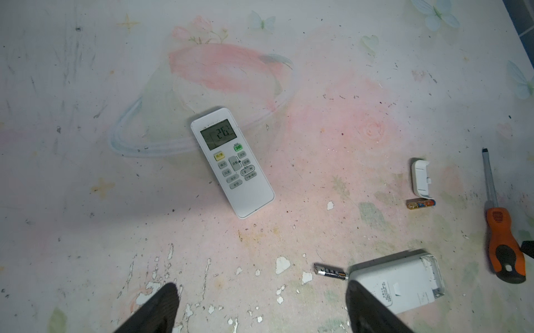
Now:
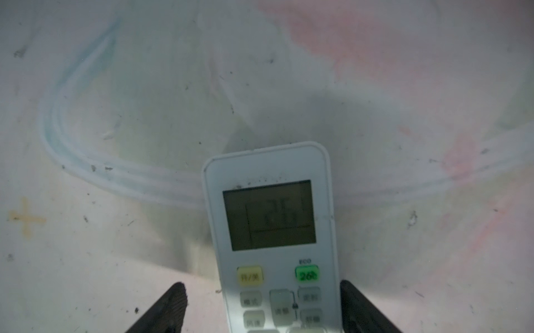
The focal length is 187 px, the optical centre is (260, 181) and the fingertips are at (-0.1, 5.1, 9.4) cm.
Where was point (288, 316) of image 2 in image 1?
[238, 164]
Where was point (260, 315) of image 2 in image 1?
[228, 169]
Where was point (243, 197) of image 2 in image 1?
[207, 131]
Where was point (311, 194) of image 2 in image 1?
[229, 122]
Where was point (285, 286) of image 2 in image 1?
[233, 155]
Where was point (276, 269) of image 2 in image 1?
[227, 150]
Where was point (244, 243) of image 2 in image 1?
[213, 146]
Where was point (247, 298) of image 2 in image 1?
[221, 164]
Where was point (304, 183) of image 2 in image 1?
[225, 120]
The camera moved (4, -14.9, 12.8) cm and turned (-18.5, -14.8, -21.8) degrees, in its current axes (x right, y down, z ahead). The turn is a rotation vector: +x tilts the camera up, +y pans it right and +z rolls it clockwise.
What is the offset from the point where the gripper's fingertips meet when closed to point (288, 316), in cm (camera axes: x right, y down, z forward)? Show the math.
In image 1: (238, 164)
Lens distortion: small
Corrected for the turn = (238, 164) rotated by (18.5, 14.8, 21.8) degrees = (307, 101)
Disparity in y = 101 - 316 = -215 px
Pixels from centre = 101 - 181 = -80 px
Depth = (focal length * move down - pixels from centre * move ahead) / disparity = (187 * (-14.9) - (-80) * 12.8) / (-215) = (-2786.3 - (-1024)) / (-215) = -1762.3 / (-215) = 8.2 cm
Right of the camera: about 1.3 cm
Down from the camera: about 5.5 cm
From the fingertips = (right, down, depth) - fingertips = (1.3, 5.5, 8.2) - (-0.1, 5.1, 9.4) = (1.4, 0.4, -1.2) cm
Would the fingertips close on that exact spot? yes
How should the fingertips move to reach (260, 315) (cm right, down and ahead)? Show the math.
In image 1: (228, 169)
Lens distortion: small
Corrected for the turn = (228, 169) rotated by (18.5, 14.8, 21.8) degrees = (295, 104)
Disparity in y = 104 - 315 = -211 px
Pixels from centre = 104 - 181 = -77 px
Depth = (focal length * move down - pixels from centre * move ahead) / disparity = (187 * (-14.9) - (-77) * 12.8) / (-211) = (-2786.3 - (-985.6)) / (-211) = -1800.7 / (-211) = 8.5 cm
Right of the camera: about 0.0 cm
Down from the camera: about 5.7 cm
From the fingertips = (right, down, depth) - fingertips = (0.0, 5.7, 8.5) - (-0.1, 5.1, 9.4) = (0.1, 0.6, -0.9) cm
Would the fingertips close on that exact spot? yes
